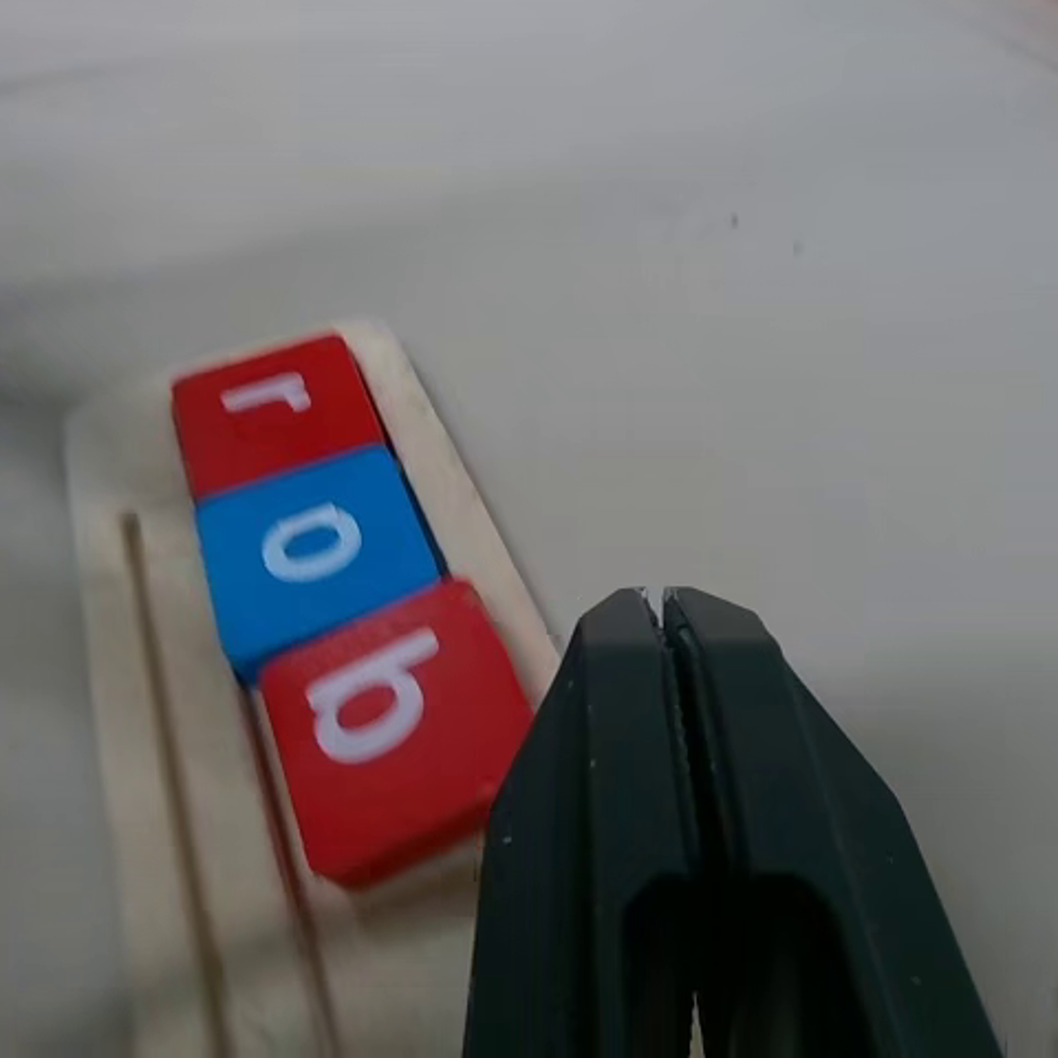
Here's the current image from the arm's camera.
The span of the red letter block at (397, 715) from edge to edge is 3.1cm.
Side to side, the width of the blue tile is about 3.2cm.
From the lens, the blue tile is about 13.2cm away.
From where the picture was taken, the red letter block at (397, 715) is about 11.3cm away.
